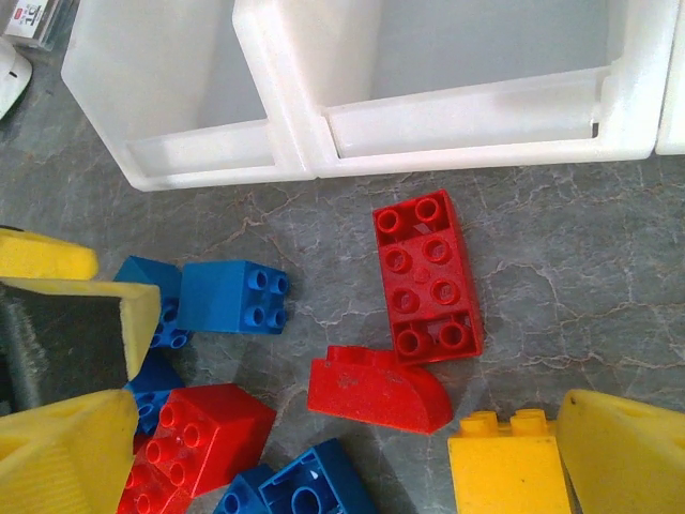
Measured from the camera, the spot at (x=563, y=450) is 9.2 centimeters away.
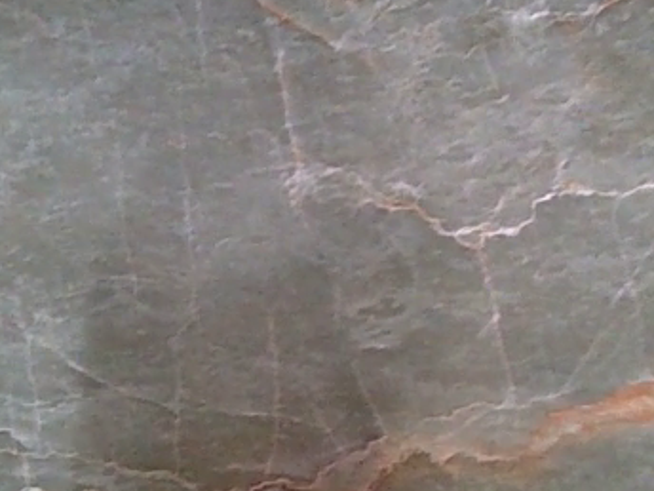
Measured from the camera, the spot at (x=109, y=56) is 11.0 centimeters away.
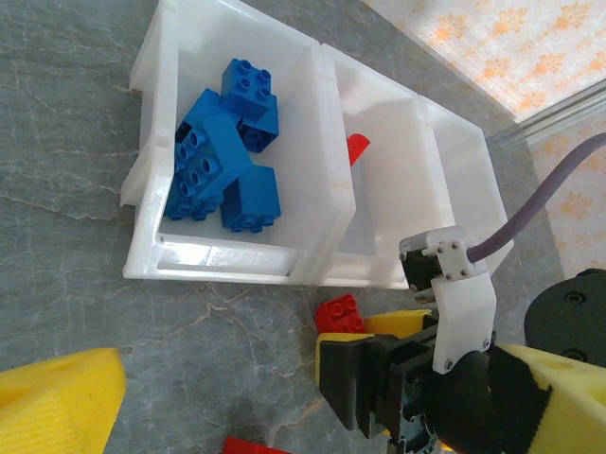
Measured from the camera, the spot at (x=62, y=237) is 21.1 centimeters away.
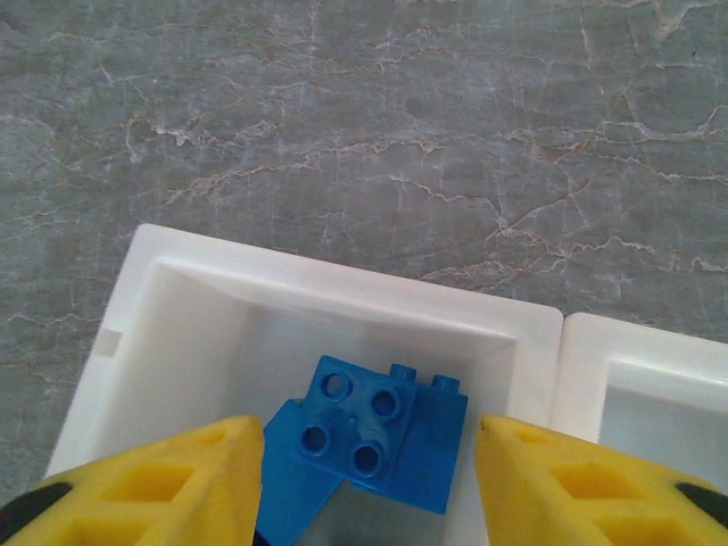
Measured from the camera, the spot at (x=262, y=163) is 21.9 centimeters away.
